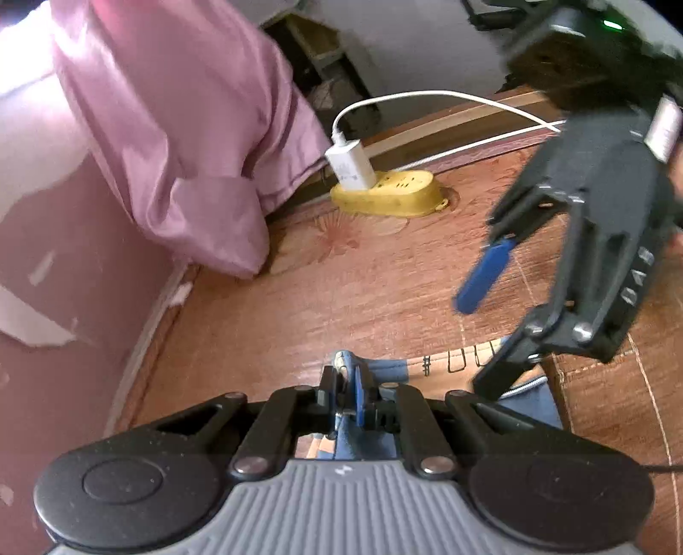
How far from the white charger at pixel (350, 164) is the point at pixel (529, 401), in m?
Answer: About 0.323 m
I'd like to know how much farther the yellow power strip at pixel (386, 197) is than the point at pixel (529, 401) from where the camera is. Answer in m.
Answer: About 0.197 m
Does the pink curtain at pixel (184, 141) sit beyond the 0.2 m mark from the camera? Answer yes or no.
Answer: Yes
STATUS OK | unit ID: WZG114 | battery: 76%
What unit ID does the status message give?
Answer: The unit ID is WZG114.
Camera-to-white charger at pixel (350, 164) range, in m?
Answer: About 0.367 m
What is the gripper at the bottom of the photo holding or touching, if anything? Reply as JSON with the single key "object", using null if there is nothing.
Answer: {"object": "blue and peach cloth"}
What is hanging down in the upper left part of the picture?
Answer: It is a shiny pink cloth that looks like a curtain.
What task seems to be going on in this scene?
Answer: Two grippers seem to be handling or folding a piece of fabric on the floor.
